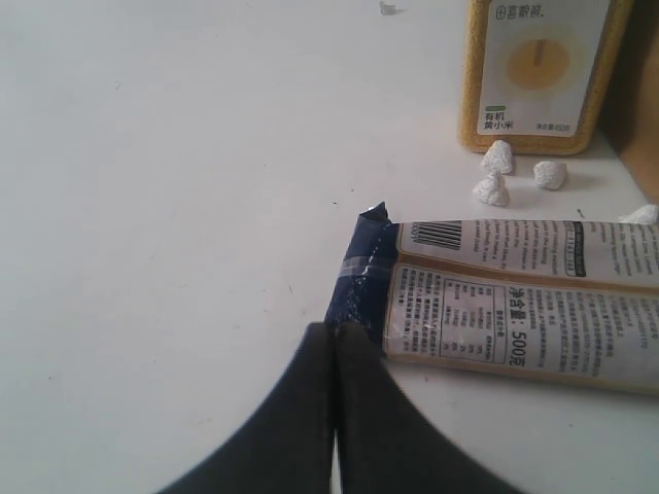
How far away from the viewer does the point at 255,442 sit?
roughly 70 millimetres
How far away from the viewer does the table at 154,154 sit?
roughly 371 millimetres
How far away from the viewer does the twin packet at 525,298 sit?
roughly 216 millimetres
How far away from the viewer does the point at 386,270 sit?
roughly 228 millimetres
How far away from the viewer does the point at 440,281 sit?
roughly 224 millimetres
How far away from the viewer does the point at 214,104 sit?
roughly 412 millimetres
